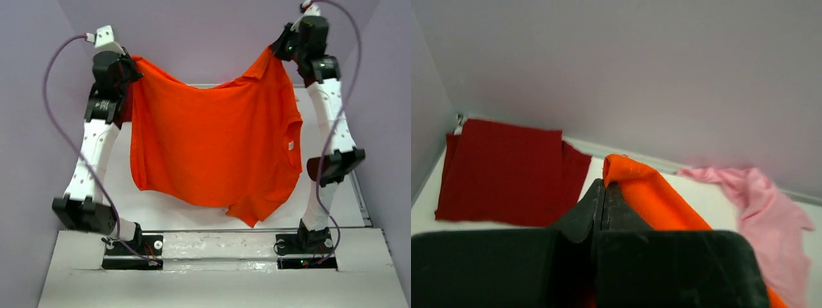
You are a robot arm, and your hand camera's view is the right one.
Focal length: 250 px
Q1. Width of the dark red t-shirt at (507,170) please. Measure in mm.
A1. My estimate is 294 mm.

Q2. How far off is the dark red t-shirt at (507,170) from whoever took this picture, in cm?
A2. Looks like 54.2 cm.

